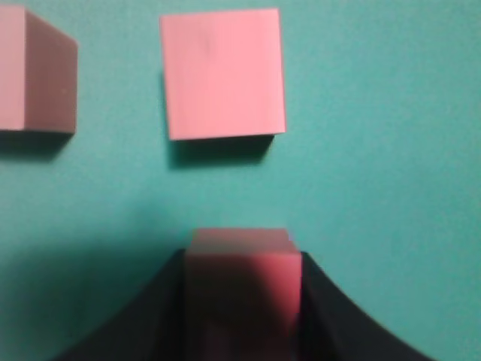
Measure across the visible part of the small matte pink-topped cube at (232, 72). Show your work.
Actual size ~ 2.9 cm
Endpoints: (165, 77), (282, 70)
Apparent size = sqrt((282 - 165)**2 + (77 - 70)**2) = 117 px
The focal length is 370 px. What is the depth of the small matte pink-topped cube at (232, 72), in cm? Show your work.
Depth = focal length * actual size / apparent size = 370 * 2.9 / 117 = 9.2 cm
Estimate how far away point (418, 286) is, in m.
0.121
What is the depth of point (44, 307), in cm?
12.4
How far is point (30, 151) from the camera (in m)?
0.119
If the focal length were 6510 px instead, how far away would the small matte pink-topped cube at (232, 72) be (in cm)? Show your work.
Depth = focal length * actual size / apparent size = 6510 * 2.9 / 117 = 161.4 cm
